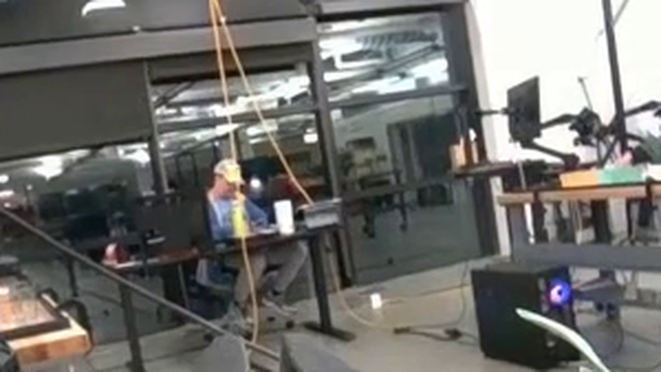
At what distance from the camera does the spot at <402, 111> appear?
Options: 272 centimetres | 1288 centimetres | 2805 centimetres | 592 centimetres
592 centimetres

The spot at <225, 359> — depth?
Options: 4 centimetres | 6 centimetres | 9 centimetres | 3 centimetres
9 centimetres

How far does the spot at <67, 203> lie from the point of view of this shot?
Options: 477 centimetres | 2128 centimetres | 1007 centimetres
477 centimetres

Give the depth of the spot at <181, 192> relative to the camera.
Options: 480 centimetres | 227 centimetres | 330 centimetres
480 centimetres

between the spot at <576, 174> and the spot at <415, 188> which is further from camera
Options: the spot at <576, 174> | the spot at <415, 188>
the spot at <415, 188>

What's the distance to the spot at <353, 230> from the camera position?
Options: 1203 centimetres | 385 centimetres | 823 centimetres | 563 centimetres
563 centimetres

